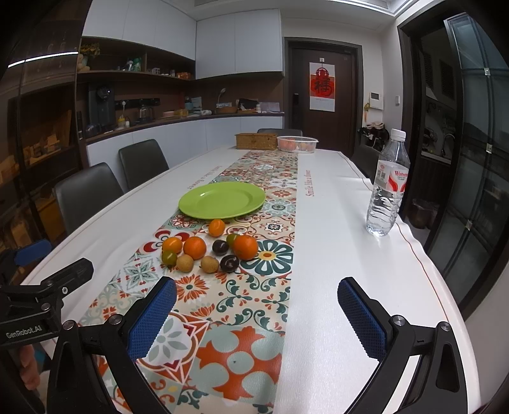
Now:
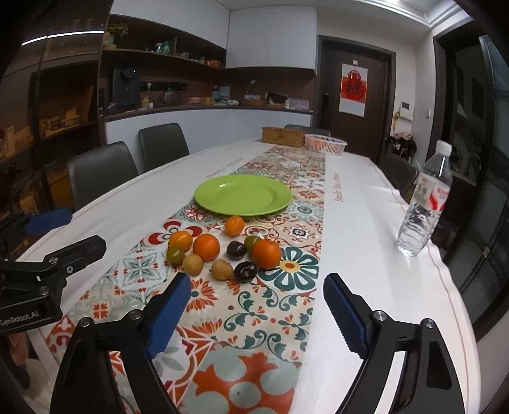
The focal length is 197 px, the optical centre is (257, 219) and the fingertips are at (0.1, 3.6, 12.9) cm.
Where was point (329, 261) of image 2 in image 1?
[302, 248]
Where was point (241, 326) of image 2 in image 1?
[231, 307]
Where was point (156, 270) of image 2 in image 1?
[154, 273]
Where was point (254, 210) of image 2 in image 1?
[233, 212]
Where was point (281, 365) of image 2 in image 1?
[267, 335]
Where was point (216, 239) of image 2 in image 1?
[202, 240]
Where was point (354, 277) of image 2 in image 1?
[327, 260]
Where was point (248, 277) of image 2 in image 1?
[232, 267]
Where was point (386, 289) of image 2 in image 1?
[358, 266]
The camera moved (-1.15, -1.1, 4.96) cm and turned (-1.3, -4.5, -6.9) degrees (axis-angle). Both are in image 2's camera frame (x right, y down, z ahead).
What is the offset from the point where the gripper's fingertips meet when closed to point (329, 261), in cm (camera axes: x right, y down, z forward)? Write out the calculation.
In image 1: (302, 248)
Lens distortion: too large to triangulate
Estimated depth ≈ 28.4 cm
Right of the camera ≈ 11.1 cm
Down from the camera ≈ 6.6 cm
From the fingertips = (right, down, depth) - fingertips = (11.1, 6.6, 28.4) - (0.1, 3.6, 12.9) = (11.0, 3.0, 15.5) cm
If I closed now, would that point be between the fingertips? no
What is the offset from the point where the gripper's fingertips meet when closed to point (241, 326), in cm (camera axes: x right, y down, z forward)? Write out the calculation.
In image 1: (231, 307)
Lens distortion: too large to triangulate
Estimated depth ≈ 19.0 cm
Right of the camera ≈ -1.7 cm
Down from the camera ≈ 11.6 cm
From the fingertips = (right, down, depth) - fingertips = (-1.7, 11.6, 19.0) - (0.1, 3.6, 12.9) = (-1.8, 8.0, 6.1) cm
If I closed now, would that point be between the fingertips? no
